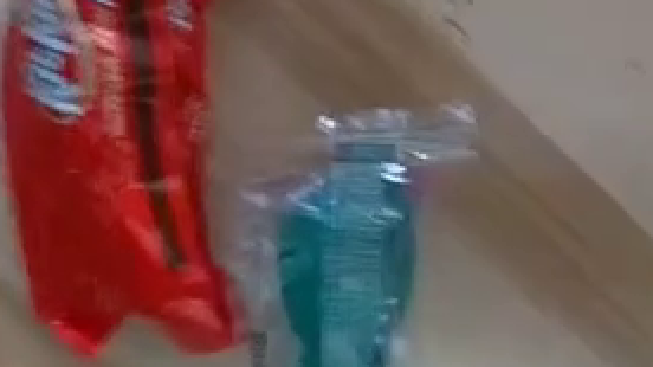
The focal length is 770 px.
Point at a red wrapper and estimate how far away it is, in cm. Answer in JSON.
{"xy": [105, 46], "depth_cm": 9.8}
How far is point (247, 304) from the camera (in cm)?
12.2
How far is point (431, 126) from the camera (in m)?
0.116
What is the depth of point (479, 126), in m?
0.116
